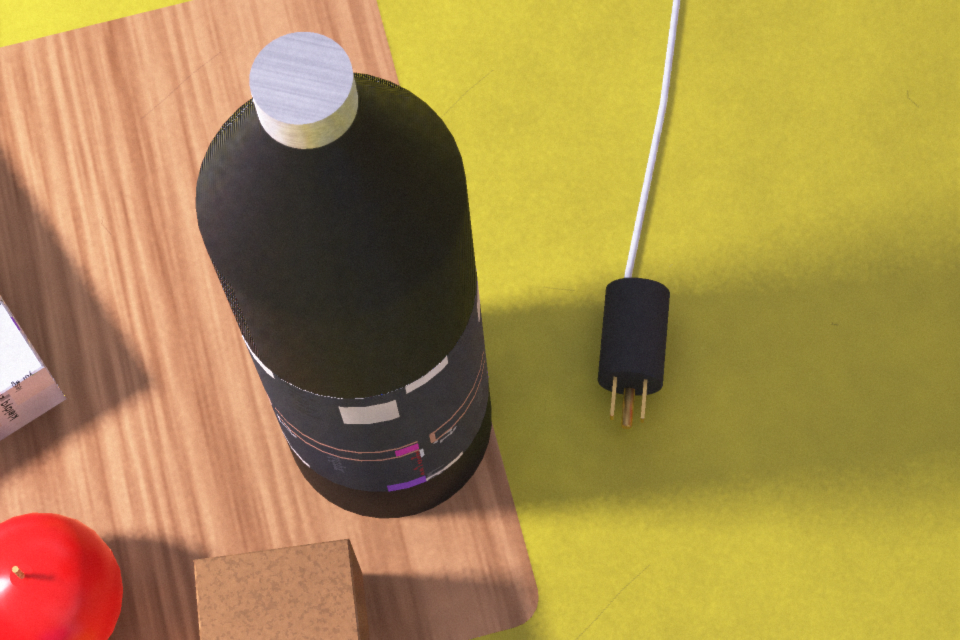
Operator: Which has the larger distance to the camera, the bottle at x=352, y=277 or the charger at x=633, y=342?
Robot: charger
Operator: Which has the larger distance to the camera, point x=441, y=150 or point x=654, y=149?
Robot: point x=654, y=149
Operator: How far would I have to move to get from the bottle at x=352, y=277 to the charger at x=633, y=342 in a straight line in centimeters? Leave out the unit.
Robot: 24.2
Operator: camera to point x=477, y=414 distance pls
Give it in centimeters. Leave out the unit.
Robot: 82.0
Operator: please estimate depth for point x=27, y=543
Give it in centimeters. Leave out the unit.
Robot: 80.8
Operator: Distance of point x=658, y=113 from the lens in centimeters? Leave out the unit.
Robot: 92.8
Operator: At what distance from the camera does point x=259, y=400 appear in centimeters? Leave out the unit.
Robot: 88.8
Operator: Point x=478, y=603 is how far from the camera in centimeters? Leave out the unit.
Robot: 85.2
